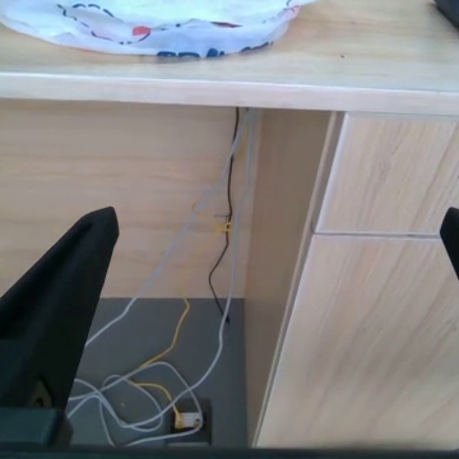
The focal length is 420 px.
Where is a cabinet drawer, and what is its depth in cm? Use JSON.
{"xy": [418, 166], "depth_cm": 34.7}
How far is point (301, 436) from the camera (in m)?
0.784
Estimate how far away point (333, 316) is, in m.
0.495
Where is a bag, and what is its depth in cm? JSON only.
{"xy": [163, 27], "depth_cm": 29.2}
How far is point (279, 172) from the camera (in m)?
0.575
